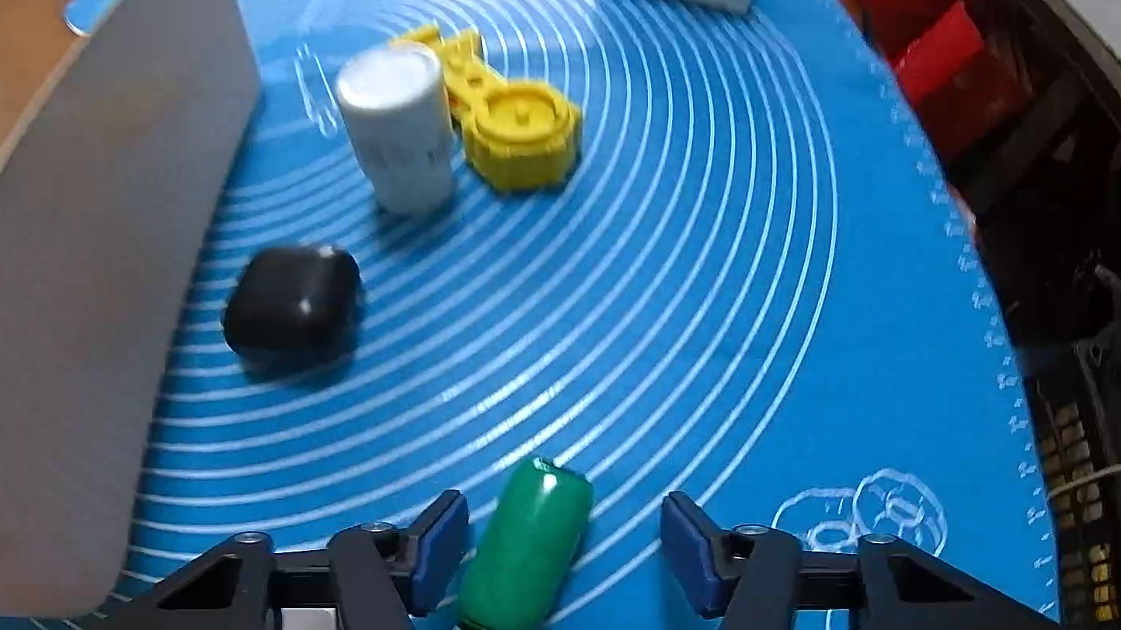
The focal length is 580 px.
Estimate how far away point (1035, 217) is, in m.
0.537
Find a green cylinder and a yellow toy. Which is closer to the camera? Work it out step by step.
Green cylinder: pixel (528, 560), depth ≈ 13.6 cm
Yellow toy: pixel (513, 124), depth ≈ 20.4 cm
Comparison: 13.6 < 20.4
Closer to the camera: green cylinder
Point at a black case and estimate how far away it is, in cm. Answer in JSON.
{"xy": [294, 308], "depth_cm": 16.8}
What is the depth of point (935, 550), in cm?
16.6
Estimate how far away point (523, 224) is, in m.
0.209
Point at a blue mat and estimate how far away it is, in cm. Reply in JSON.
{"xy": [730, 259], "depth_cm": 20.7}
